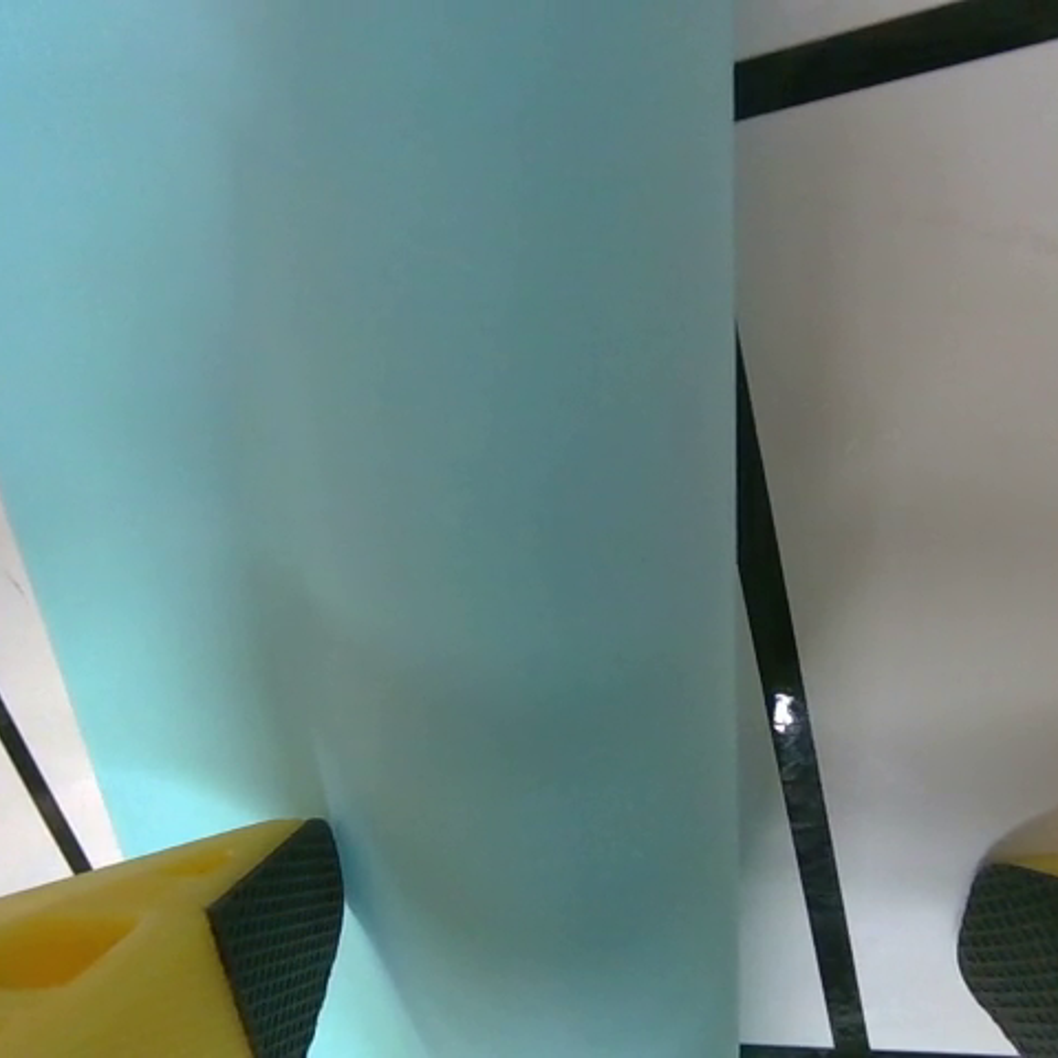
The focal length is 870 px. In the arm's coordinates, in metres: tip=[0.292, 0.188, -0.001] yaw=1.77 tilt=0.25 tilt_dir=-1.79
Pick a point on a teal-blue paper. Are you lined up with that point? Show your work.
Teal-blue paper: at (342, 298)
Going straight down, the gripper lands at: (677, 859)
Offset right in the picture ≈ -0.025 m
Offset up in the picture ≈ 0.060 m
Picture right, in the arm's axes = (cos(yaw), sin(yaw)) = (cos(1.77), sin(1.77)) = (-0.198, 0.980)
Picture up, in the arm's axes = (-sin(yaw), cos(yaw)) = (-0.980, -0.198)
Move = offset right × picture right + offset up × picture up = -0.025 × (-0.198, 0.980) + 0.060 × (-0.980, -0.198) = (-0.054, -0.036) m
New position = tip + move = (0.292, 0.188) + (-0.054, -0.036) = (0.238, 0.152) m
Distance to move = √((-0.054)² + (-0.036)²) = 0.065 m
Lined up (within 0.02 m)? 0.065 ≥ 0.02, so no
